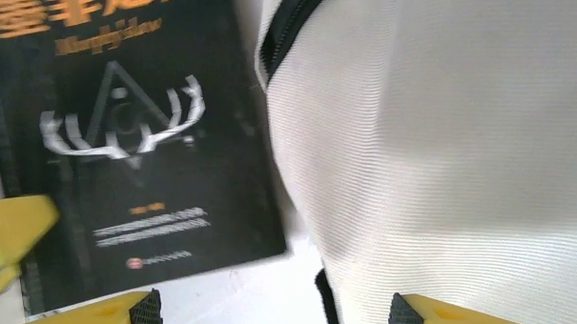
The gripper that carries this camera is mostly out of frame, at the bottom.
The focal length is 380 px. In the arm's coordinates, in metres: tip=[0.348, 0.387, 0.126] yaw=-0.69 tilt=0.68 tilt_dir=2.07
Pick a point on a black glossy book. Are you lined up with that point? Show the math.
Black glossy book: pixel (108, 52)
Going straight down, the gripper lands at: (355, 249)
Offset right in the picture ≈ -0.151 m
Offset up in the picture ≈ 0.074 m
Picture right, in the arm's axes = (cos(yaw), sin(yaw)) = (cos(-0.69), sin(-0.69)) = (0.771, -0.637)
Picture up, in the arm's axes = (-sin(yaw), cos(yaw)) = (0.637, 0.771)
Move = offset right × picture right + offset up × picture up = -0.151 × (0.771, -0.637) + 0.074 × (0.637, 0.771) = (-0.069, 0.153) m
New position = tip + move = (0.348, 0.387) + (-0.069, 0.153) = (0.279, 0.540) m
Distance to move = √((-0.069)² + 0.153²) = 0.168 m
Lined up (within 0.02 m)? 0.168 ≥ 0.02, so no
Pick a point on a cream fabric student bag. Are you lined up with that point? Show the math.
Cream fabric student bag: pixel (418, 68)
Going straight down, the gripper lands at: (355, 249)
Offset right in the picture ≈ 0.013 m
Offset up in the picture ≈ 0.061 m
Picture right, in the arm's axes = (cos(yaw), sin(yaw)) = (cos(-0.69), sin(-0.69)) = (0.771, -0.637)
Picture up, in the arm's axes = (-sin(yaw), cos(yaw)) = (0.637, 0.771)
Move = offset right × picture right + offset up × picture up = 0.013 × (0.771, -0.637) + 0.061 × (0.637, 0.771) = (0.049, 0.039) m
New position = tip + move = (0.348, 0.387) + (0.049, 0.039) = (0.397, 0.426) m
Distance to move = √(0.049² + 0.039²) = 0.063 m
Lined up (within 0.02 m)? 0.063 ≥ 0.02, so no
